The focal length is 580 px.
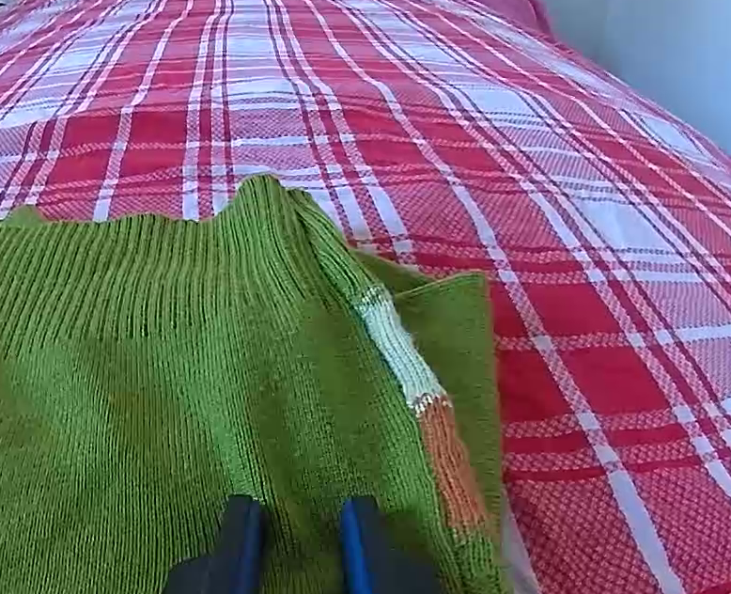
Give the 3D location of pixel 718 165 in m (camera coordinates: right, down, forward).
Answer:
(0.304, -0.119, 0.420)

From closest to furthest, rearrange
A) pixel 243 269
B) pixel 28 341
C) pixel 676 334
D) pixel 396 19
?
pixel 28 341 → pixel 243 269 → pixel 676 334 → pixel 396 19

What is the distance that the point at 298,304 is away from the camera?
0.170 metres

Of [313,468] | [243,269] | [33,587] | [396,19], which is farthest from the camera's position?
[396,19]

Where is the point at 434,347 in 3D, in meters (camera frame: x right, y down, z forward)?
(0.020, 0.014, 0.162)

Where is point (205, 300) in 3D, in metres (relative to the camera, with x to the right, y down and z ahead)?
(-0.049, 0.001, 0.173)

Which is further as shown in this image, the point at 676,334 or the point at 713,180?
the point at 713,180

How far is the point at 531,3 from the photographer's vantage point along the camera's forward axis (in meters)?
1.412

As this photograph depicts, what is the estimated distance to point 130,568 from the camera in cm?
9.7

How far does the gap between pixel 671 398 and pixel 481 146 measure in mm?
204

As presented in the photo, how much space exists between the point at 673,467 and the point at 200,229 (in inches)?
7.29

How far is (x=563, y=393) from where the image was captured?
18.0cm

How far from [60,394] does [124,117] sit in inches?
10.14

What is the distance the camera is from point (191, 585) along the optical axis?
80mm

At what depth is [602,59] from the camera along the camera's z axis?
1.803 meters

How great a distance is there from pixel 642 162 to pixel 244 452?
356 millimetres

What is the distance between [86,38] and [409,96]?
1.321 feet

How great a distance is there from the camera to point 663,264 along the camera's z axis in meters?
0.256

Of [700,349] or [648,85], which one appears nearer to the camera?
[700,349]

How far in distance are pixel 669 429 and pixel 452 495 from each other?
0.096m

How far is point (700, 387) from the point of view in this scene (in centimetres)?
18.8

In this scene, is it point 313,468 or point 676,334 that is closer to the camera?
point 313,468

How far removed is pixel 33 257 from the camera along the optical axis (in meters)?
0.194
